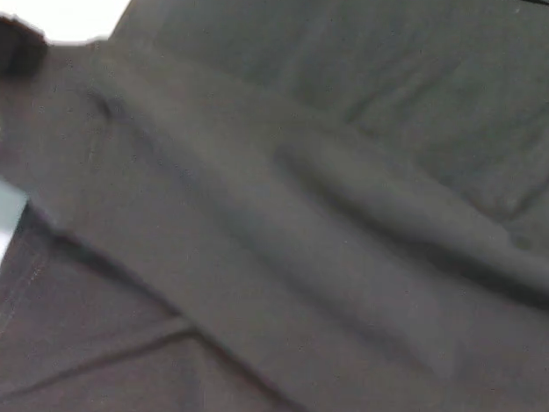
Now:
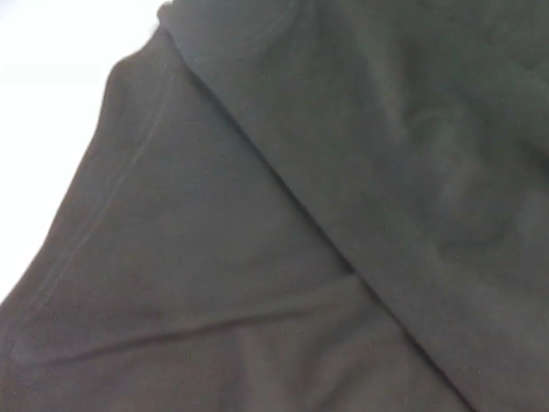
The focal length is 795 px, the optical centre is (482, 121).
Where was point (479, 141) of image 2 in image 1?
[408, 141]
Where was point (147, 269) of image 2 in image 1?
[96, 296]
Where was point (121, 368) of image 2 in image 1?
[77, 393]
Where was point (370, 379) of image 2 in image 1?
[319, 373]
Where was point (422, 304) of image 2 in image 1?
[364, 296]
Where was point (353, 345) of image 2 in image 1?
[301, 343]
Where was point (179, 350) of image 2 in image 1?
[133, 368]
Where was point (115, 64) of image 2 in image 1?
hidden
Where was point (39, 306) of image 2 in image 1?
out of view
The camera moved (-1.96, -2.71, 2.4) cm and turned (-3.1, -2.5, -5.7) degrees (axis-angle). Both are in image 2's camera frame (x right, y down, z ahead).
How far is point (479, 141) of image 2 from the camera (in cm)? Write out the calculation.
Match in image 1: (408, 141)
Lens distortion: small
Without the rotation = (408, 141) rotated by (3.1, 2.5, 5.7) degrees = (443, 92)
Parallax in y = 92 - 141 = -49 px
Pixels from centre = 92 - 121 = -29 px
Depth = (focal length × move down - pixels from centre × move ahead) / parallax = (795 × (-2.71) - (-29) × 2.4) / (-49) = (-2154.45 - (-69.6)) / (-49) = -2084.85 / (-49) = 42.5 cm
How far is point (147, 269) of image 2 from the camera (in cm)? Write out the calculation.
Match in image 1: (96, 296)
Lens distortion: small
Without the rotation = (96, 296) rotated by (3.1, 2.5, 5.7) degrees = (128, 212)
Parallax in y = 212 - 269 = -57 px
Pixels from centre = 212 - 121 = 91 px
Depth = (focal length × move down - pixels from centre × move ahead) / parallax = (795 × (-2.71) - 91 × 2.4) / (-57) = (-2154.45 - 218.4) / (-57) = -2372.85 / (-57) = 41.6 cm
